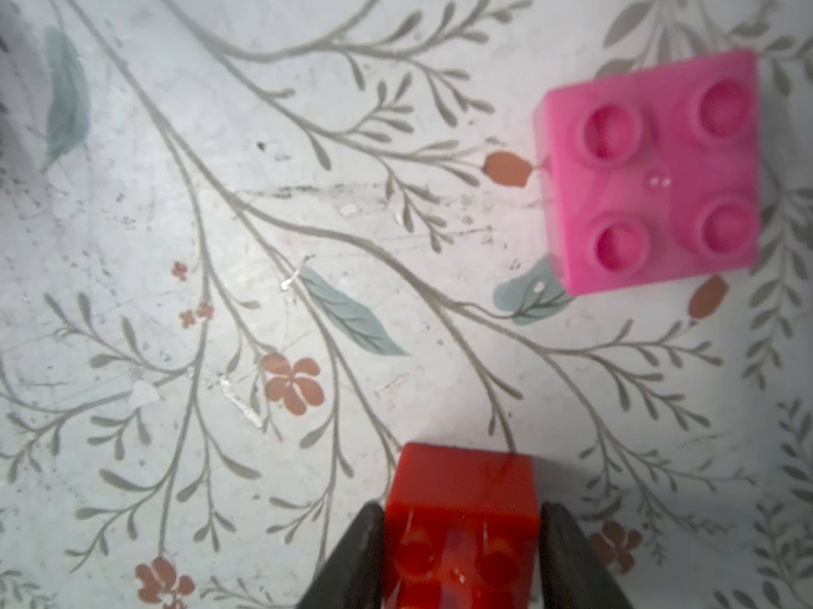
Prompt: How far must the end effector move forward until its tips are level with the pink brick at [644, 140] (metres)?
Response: Looks like 0.006m.

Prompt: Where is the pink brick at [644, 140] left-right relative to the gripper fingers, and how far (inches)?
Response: Probably 1.1in right.

